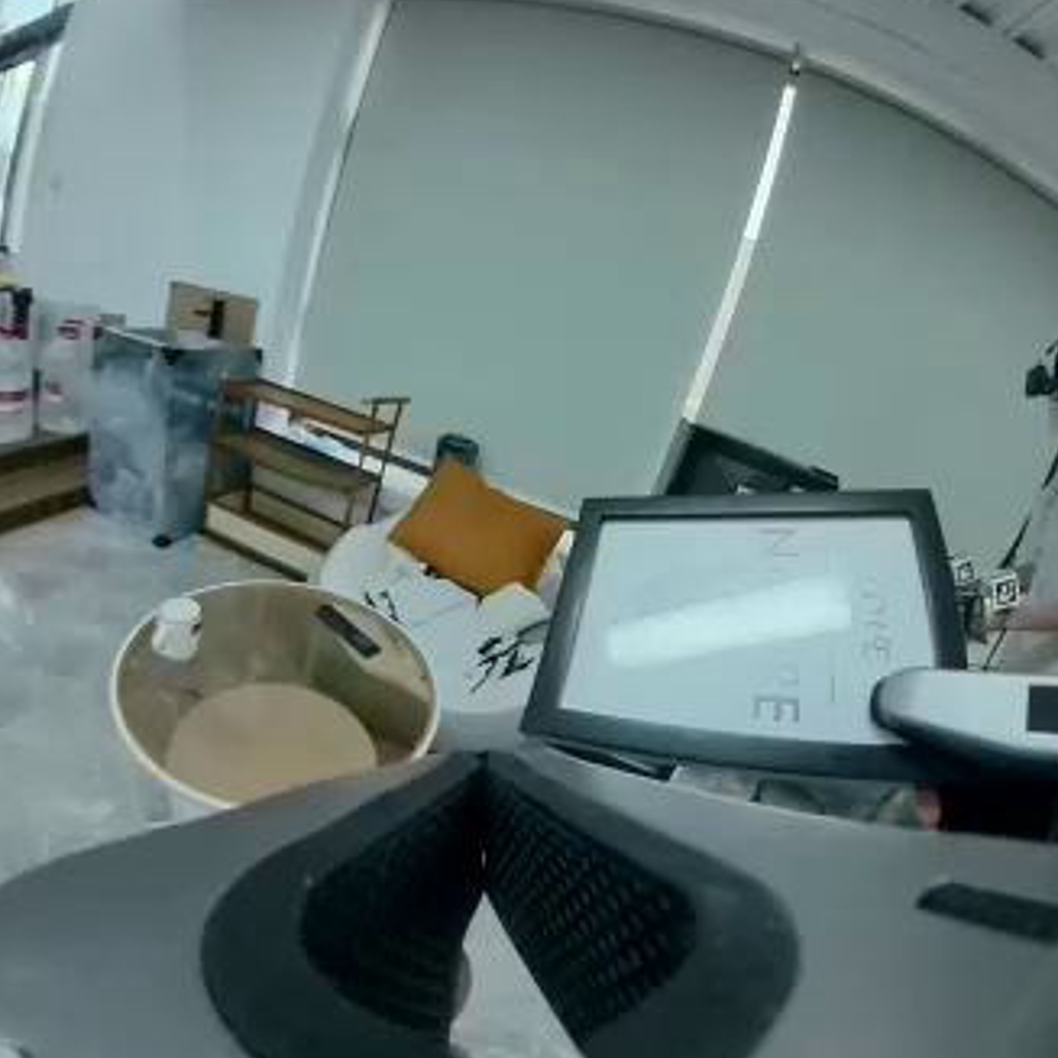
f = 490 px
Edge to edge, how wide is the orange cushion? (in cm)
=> 50 centimeters
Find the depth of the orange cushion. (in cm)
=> 173 centimeters
